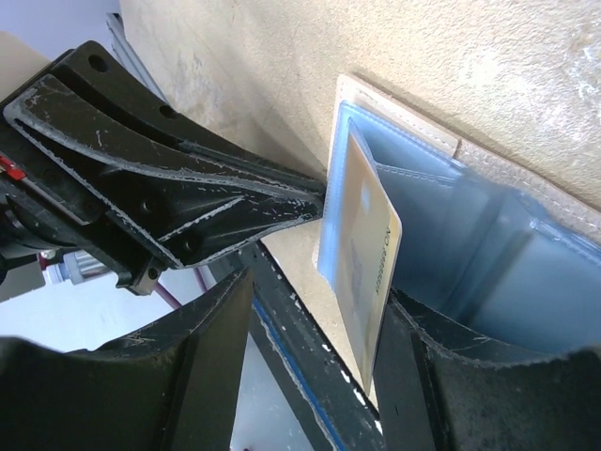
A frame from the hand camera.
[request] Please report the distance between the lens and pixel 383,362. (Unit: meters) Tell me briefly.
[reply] The scene depth at pixel 383,362 is 0.105 meters.
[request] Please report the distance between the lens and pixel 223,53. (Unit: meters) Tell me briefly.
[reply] The scene depth at pixel 223,53 is 0.232 meters.
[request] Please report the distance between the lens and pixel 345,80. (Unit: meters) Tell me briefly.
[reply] The scene depth at pixel 345,80 is 0.144 meters.
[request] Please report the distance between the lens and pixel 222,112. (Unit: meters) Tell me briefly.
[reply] The scene depth at pixel 222,112 is 0.262 meters.
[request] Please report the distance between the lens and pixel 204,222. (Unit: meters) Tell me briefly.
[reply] The scene depth at pixel 204,222 is 0.177 meters.
